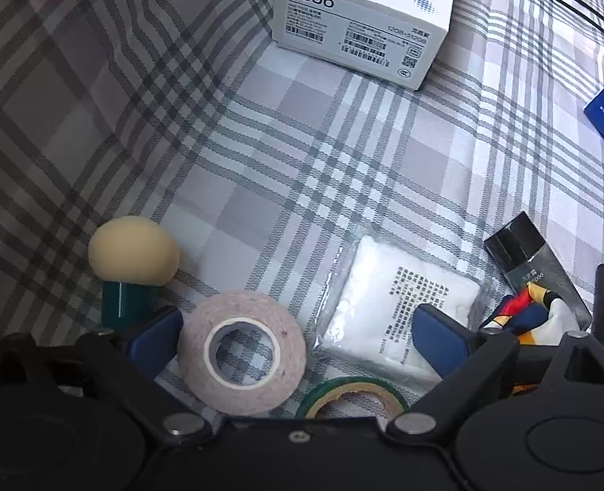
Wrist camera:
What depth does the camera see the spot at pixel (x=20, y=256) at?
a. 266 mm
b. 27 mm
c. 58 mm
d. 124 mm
d. 124 mm
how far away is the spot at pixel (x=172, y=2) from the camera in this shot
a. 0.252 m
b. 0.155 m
b. 0.155 m
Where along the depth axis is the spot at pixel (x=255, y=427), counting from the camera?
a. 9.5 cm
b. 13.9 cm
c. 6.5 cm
c. 6.5 cm
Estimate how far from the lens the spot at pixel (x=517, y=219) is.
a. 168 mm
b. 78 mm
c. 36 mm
a. 168 mm
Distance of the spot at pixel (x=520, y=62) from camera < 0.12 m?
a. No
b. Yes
a. No
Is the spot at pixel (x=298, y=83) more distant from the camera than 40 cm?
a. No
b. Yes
a. No
